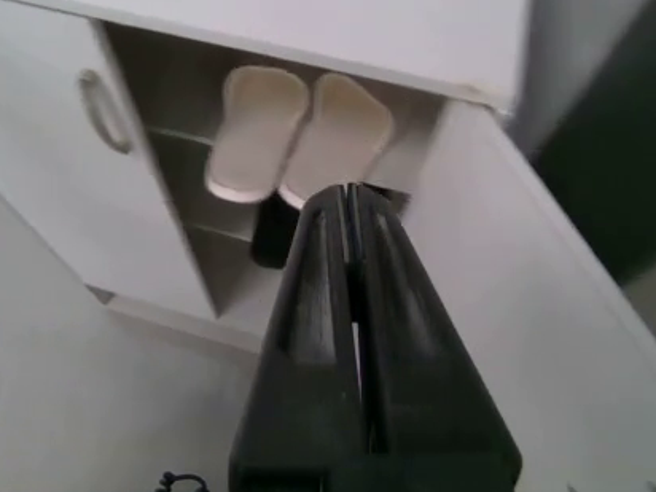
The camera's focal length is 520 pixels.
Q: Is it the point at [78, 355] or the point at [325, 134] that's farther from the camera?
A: The point at [78, 355]
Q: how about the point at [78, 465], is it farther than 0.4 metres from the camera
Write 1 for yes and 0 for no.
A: 1
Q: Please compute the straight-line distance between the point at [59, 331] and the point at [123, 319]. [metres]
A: 0.141 metres
